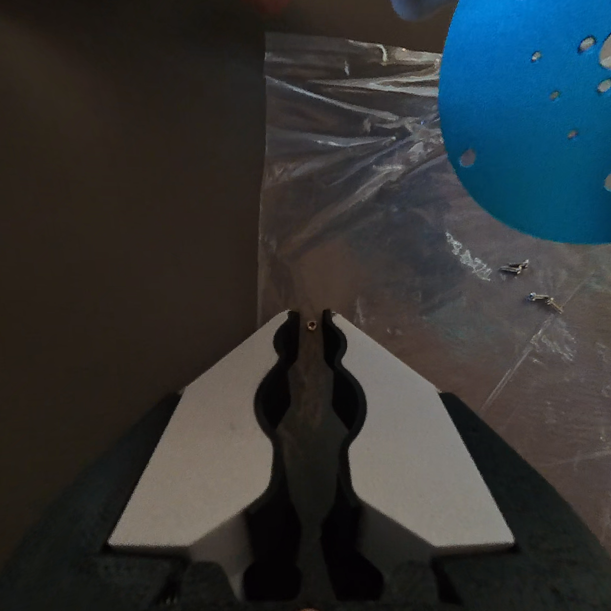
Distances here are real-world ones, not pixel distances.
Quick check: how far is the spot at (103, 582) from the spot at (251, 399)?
0.045 m
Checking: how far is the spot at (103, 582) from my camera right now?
0.055 m
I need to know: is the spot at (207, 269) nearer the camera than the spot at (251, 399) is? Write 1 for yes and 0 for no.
0
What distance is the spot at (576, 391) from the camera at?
0.143 m
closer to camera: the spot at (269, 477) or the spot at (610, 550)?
The spot at (269, 477)
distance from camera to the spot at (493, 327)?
0.152 m
